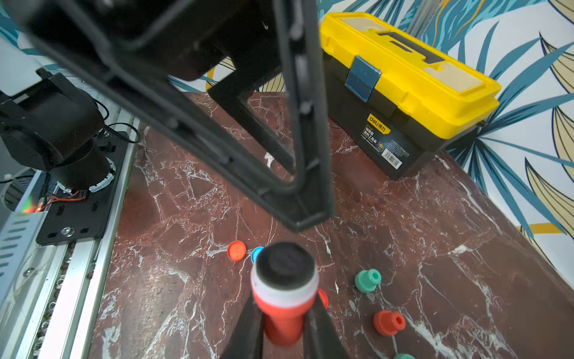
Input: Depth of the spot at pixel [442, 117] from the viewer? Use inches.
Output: ~11.8 in.
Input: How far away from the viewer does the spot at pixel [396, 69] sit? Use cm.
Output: ~34.4 cm.
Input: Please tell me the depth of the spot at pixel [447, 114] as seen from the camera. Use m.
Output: ~0.301 m.
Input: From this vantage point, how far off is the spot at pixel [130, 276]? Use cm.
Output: ~26.1 cm.
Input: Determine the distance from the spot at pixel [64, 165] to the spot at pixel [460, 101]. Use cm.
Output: ~54.7 cm.
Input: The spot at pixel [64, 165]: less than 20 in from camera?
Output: Yep.
